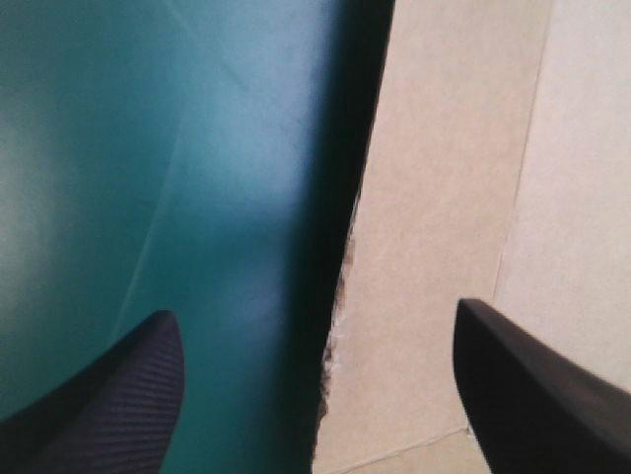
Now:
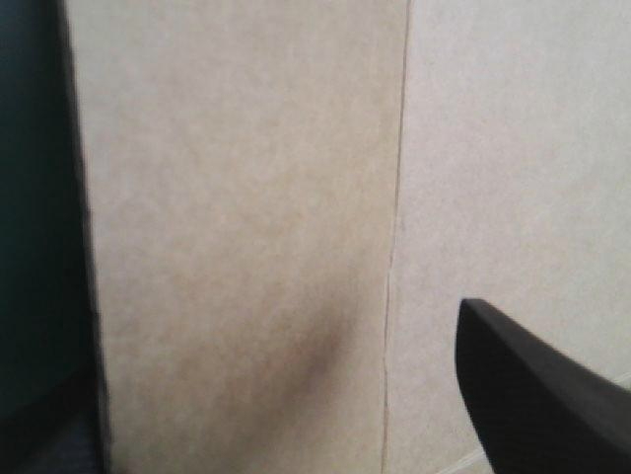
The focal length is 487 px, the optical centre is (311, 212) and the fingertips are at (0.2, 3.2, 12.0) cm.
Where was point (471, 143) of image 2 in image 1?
[573, 177]
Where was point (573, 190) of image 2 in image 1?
out of view
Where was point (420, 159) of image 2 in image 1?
[535, 177]
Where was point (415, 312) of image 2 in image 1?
[518, 285]
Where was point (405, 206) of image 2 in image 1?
[520, 206]
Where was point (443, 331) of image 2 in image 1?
[536, 309]
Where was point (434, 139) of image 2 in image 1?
[546, 167]
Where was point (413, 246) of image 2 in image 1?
[523, 235]
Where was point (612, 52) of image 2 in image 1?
out of view
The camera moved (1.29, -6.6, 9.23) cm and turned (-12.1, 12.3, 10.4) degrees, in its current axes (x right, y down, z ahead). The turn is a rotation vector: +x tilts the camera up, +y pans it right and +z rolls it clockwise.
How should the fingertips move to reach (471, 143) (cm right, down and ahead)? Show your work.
Match in image 1: (573, 177)
Lens distortion: small
Corrected for the turn = (573, 177) rotated by (12.1, -12.3, -10.4) degrees = (440, 42)
Disparity in y = 42 − 143 = -101 px
Pixels from centre = 42 − 212 = -170 px
Depth = (focal length × move down − pixels from centre × move ahead) ÷ disparity = (487 × (-6.6) − (-170) × 9.23) ÷ (-101) = (-3214.2 − (-1569.1)) ÷ (-101) = -1645.1 ÷ (-101) = 16.3 cm
Right of the camera = (x − centre x) × depth ÷ focal length = (471 − 311) × 16.3 ÷ 487 = 5.4 cm
Down from the camera = (y − centre y) × depth ÷ focal length = (143 − 212) × 16.3 ÷ 487 = -2.3 cm
Offset = (right, down, depth) − fingertips = (5.4, -2.3, 16.3) − (0.2, 3.2, 12.0) = (5.2, -5.5, 4.3) cm
Between the fingers? no
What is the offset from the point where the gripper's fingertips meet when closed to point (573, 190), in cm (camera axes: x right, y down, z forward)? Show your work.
Match in image 1: out of view, so can't triangulate
Estimated depth ≈ 20.1 cm
Right of the camera = (x − centre x) × depth ÷ focal length = (573 − 311) × 20.1 ÷ 487 = 10.8 cm
Down from the camera = (y − centre y) × depth ÷ focal length = (190 − 212) × 20.1 ÷ 487 = -0.9 cm
Offset = (right, down, depth) − fingertips = (10.8, -0.9, 20.1) − (0.2, 3.2, 12.0) = (10.6, -4.1, 8.1) cm
Between the fingers? no
